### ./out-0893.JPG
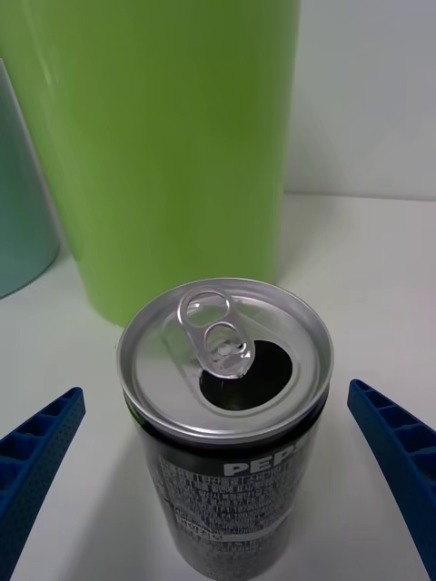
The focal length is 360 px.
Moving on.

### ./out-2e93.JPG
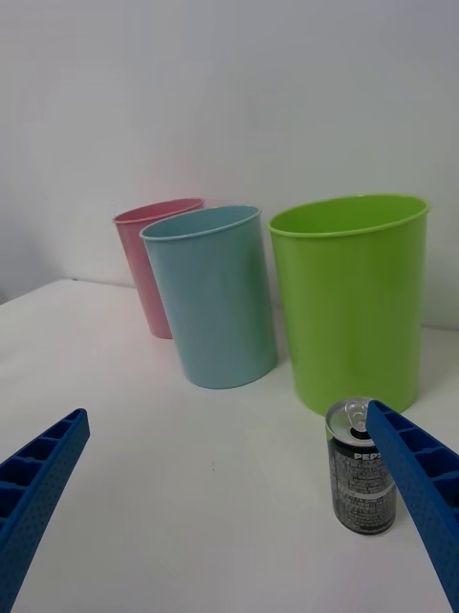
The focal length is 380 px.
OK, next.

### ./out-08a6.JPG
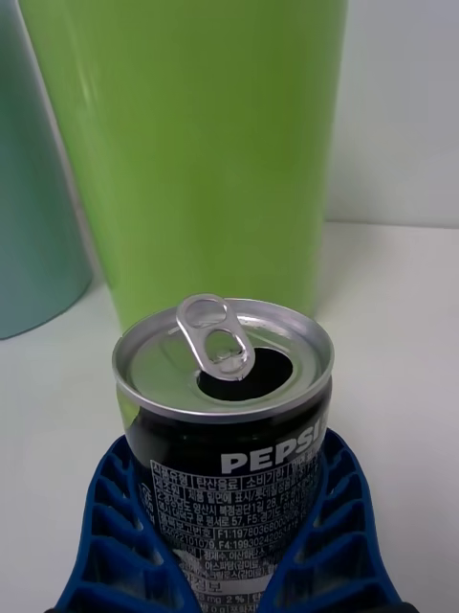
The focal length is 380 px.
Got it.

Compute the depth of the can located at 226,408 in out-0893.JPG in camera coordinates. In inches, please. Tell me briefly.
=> Its depth is about 3.0 inches.
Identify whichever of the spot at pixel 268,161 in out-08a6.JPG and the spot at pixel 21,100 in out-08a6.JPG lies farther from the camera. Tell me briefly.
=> The spot at pixel 21,100 in out-08a6.JPG, by depth.
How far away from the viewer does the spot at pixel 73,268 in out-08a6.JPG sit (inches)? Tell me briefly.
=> Maybe 12.0 inches.
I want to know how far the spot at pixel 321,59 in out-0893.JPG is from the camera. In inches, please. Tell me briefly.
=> About 12.6 inches.
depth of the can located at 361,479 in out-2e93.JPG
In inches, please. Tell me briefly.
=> Around 10.9 inches.
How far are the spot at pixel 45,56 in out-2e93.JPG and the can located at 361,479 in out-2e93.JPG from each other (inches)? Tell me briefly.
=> 38.5 inches
